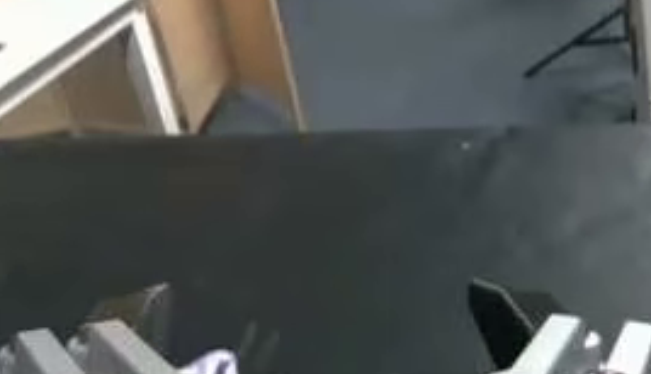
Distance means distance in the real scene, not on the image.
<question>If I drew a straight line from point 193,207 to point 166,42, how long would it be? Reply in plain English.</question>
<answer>Roughly 1.751 metres in a straight line.</answer>
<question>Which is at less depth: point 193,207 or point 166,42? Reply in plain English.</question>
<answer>Point 193,207 is closest.</answer>
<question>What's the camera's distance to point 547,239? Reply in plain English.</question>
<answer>I'd estimate 0.479 metres.</answer>
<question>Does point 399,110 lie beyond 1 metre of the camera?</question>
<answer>yes</answer>
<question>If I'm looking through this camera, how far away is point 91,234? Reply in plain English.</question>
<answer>0.596 metres or so.</answer>
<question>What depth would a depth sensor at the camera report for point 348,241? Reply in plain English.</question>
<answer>Estimated at 0.521 metres.</answer>
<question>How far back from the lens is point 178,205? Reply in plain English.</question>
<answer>Around 0.603 metres.</answer>
